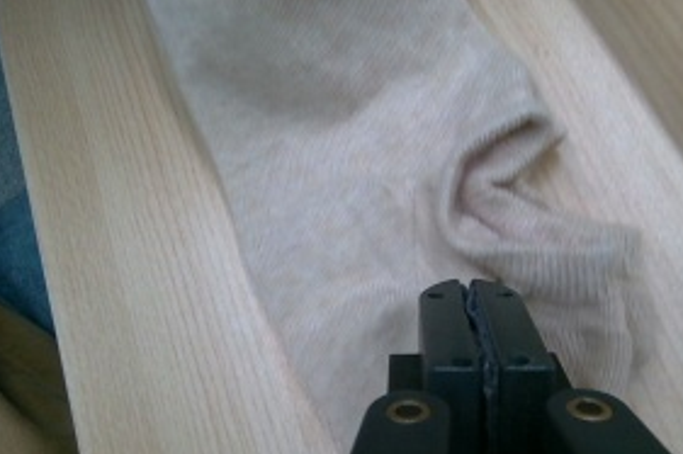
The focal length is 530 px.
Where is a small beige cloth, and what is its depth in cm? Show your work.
Location: (373, 117)
Endpoints: (240, 246), (554, 128)
Size in pixels = √((554 - 240)² + (246 - 128)²) = 335 px
Physical size ≈ 8.8 cm
Distance = focal length · physical size / size in pixels = 530 · 8.8 / 335 = 13.9 cm
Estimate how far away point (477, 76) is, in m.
0.143
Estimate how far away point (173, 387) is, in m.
0.132
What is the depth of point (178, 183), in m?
0.149
